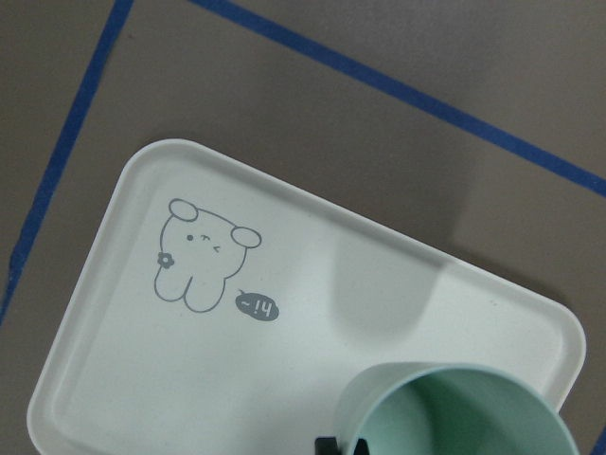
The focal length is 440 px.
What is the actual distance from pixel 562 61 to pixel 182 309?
0.932ft

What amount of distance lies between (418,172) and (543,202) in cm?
8.4

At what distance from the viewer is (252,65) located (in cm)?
26.2

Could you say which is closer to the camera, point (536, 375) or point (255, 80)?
point (255, 80)

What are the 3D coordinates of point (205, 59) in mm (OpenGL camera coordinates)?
(-58, 99, -261)

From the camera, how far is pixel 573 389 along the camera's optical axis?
0.30 meters

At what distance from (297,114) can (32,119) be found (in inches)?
6.24

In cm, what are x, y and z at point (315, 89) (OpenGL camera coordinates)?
(0.8, 8.3, -26.6)

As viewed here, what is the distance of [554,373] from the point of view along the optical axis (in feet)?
0.96

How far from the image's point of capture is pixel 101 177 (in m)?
0.27

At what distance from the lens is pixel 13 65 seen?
256mm

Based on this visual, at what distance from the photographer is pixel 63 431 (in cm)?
27.8

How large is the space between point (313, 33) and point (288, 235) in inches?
4.83

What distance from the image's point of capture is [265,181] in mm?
265

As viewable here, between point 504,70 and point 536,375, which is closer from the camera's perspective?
point 504,70

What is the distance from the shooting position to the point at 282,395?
28.7cm

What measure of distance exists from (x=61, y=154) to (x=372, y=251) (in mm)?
199

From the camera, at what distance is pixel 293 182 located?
272 millimetres

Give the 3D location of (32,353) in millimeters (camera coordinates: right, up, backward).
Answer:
(-172, -81, -277)

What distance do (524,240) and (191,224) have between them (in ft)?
0.70
